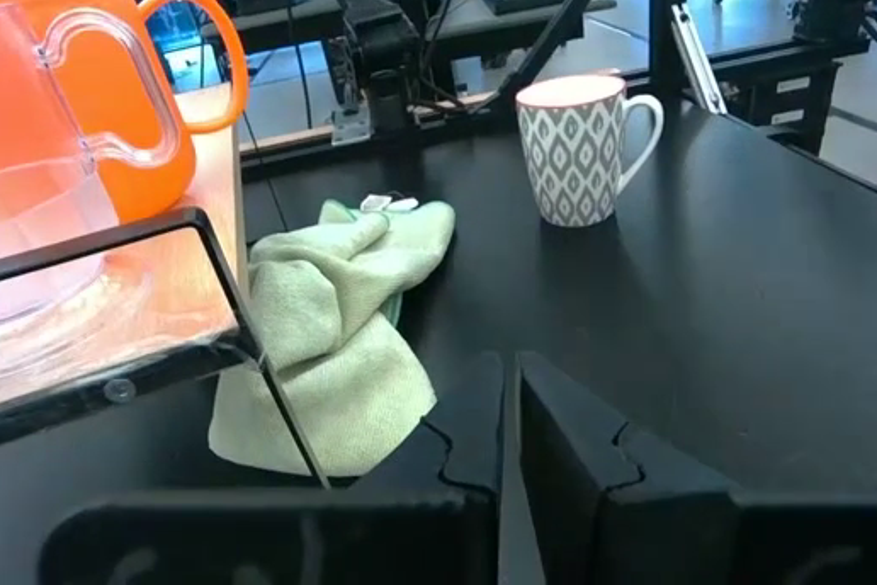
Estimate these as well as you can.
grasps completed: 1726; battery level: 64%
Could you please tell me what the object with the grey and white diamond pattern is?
A mug
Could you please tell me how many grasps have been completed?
1726 grasps
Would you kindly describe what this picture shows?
A gripper's black jaws point over a black table with a crumpled pale green cloth and a patterned mug, with orange and clear handled containers on the left.
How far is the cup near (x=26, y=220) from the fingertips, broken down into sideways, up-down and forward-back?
The fingertips need to go 12.2 centimetres to the left, 2.3 centimetres up and 4.0 centimetres forward.
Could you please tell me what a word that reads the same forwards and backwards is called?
It is called a palindrome.
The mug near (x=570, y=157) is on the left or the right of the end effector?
Right for the mug near (x=570, y=157).
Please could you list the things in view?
A patterned mug, a pale green cloth, an orange handled container, a clear handled container, a black-framed clear panel, black gripper jaws and a black table.
